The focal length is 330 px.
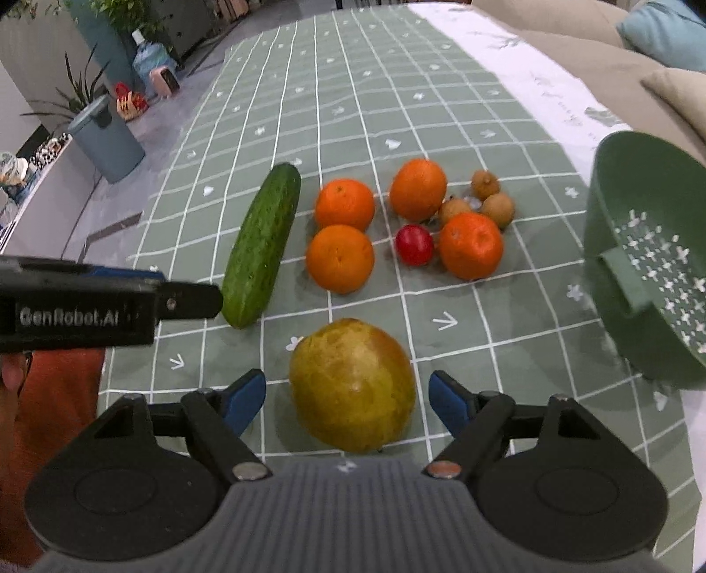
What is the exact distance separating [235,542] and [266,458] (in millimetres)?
164

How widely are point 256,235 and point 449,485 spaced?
0.211 m

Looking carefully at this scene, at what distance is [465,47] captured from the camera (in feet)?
1.340

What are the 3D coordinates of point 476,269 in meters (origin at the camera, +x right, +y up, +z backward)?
(0.079, 0.018, -0.195)

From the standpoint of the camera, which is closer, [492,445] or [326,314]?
[492,445]

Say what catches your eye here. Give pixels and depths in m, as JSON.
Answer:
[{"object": "mango", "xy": [353, 386], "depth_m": 0.138}]

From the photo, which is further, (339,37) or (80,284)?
(339,37)

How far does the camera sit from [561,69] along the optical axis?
1.149ft

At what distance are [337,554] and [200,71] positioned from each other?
269.0 cm

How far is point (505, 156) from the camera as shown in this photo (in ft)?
0.870

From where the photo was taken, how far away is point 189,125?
42.3 centimetres

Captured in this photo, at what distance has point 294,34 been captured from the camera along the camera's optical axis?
1.895 ft

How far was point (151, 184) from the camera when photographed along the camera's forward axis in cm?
113.7

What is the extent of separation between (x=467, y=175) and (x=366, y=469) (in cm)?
26.5

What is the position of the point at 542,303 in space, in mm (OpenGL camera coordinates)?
(130, -4, -195)

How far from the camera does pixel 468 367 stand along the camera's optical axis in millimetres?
187

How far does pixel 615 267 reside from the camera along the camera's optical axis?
0.113 meters
